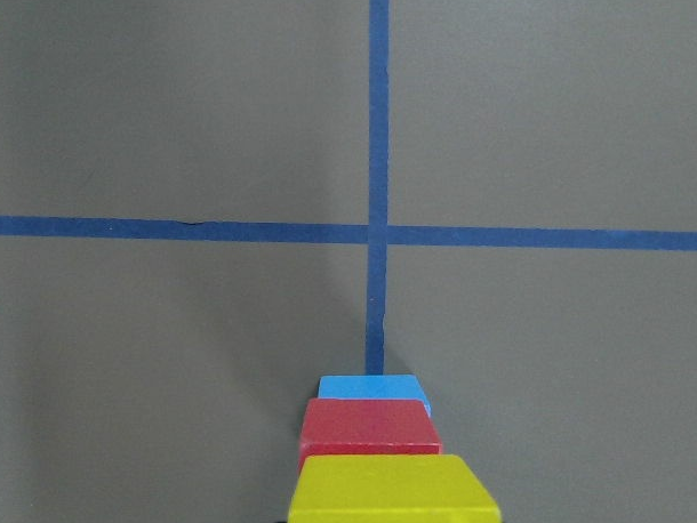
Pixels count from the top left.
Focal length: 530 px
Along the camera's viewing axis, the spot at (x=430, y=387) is 280 millimeters out.
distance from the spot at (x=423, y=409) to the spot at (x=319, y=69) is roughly 173 millimeters
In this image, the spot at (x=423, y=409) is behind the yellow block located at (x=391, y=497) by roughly 73 millimeters.
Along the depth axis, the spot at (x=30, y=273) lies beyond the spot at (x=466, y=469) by 114 millimeters.
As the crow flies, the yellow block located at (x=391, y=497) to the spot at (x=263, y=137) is 188 millimeters.
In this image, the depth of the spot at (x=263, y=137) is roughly 270 millimeters.
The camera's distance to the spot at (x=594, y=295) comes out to 280 millimeters.
